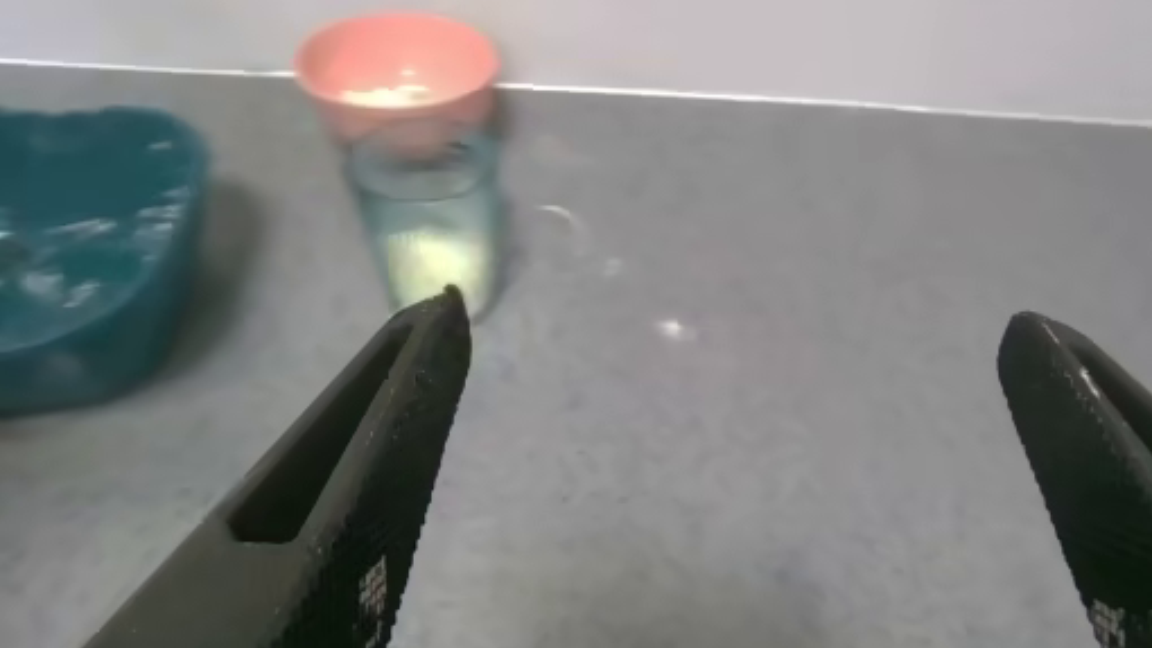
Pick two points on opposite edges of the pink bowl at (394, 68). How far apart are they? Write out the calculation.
Physical span ~ 14.5 cm
Edges: (299, 83), (497, 66)
Apparent span = sqrt((497 - 299)**2 + (83 - 66)**2) = 199 px
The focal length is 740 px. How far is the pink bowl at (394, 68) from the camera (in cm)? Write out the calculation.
Depth = focal length * physical span / apparent span = 740 * 14.5 / 199 = 53.9 cm
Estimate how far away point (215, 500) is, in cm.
38.0
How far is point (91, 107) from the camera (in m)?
0.594
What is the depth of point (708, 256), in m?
0.551
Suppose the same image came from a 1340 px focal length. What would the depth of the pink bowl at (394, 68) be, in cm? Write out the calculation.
Depth = focal length * physical span / apparent span = 1340 * 14.5 / 199 = 97.6 cm
